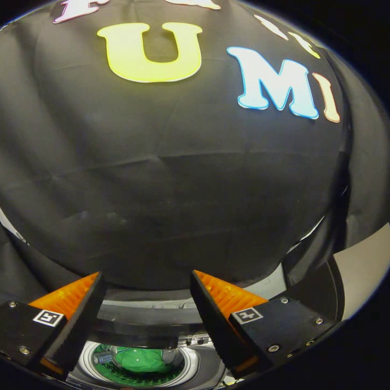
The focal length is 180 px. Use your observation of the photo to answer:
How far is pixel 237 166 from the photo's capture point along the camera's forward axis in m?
0.595

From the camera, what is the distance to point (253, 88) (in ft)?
1.518

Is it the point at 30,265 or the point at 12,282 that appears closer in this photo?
the point at 12,282

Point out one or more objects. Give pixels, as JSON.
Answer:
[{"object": "washing machine", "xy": [151, 319]}]

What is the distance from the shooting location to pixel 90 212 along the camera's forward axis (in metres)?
0.502

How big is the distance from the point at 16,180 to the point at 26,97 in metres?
0.291

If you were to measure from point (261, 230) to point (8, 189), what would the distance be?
3.329 ft

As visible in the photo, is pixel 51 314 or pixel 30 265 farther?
pixel 30 265

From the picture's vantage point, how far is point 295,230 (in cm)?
85.1

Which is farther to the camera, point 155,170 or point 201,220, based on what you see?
point 201,220

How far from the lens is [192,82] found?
419mm

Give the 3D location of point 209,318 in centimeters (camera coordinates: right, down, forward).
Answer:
(1.6, 8.9, 8.8)

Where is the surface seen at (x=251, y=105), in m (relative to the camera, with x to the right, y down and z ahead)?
(0.204, -0.329, 0.493)

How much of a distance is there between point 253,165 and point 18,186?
77.1 centimetres

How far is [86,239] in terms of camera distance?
539mm

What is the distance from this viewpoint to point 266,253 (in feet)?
2.961

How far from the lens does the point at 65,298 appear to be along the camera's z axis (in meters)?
0.071

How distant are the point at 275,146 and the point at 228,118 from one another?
215 mm
